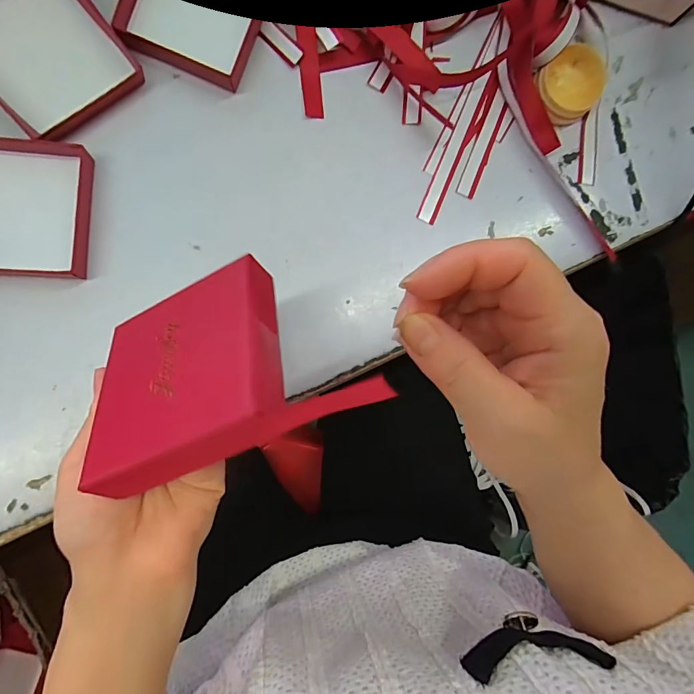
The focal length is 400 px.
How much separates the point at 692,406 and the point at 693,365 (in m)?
0.15

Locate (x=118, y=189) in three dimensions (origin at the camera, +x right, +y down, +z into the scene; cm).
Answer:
(-16.9, -11.6, 29.4)

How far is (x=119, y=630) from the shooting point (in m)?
0.18

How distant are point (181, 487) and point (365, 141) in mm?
290

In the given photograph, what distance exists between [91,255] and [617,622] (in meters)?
0.41

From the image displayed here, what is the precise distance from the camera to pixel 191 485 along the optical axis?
0.19 m

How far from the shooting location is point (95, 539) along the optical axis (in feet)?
0.58

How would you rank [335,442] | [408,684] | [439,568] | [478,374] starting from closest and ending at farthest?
[478,374] → [408,684] → [439,568] → [335,442]

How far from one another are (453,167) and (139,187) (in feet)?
0.82

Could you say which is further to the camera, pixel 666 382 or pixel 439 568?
pixel 666 382

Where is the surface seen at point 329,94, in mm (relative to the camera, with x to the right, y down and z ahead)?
(-14, -206, 325)

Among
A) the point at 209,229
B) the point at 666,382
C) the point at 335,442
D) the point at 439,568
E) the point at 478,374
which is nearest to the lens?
the point at 478,374

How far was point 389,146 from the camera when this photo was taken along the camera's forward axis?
33.0 centimetres

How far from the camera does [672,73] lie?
0.37m

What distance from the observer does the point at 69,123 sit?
0.924 feet

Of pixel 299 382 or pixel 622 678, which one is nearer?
pixel 622 678

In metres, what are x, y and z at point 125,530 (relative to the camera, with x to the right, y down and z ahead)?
(-0.101, 0.084, 0.181)

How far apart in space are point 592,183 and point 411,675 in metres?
0.39

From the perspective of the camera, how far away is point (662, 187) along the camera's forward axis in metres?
0.36

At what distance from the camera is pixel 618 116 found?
36.3 centimetres

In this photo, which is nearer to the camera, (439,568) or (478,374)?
(478,374)

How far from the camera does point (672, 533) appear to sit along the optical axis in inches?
63.51
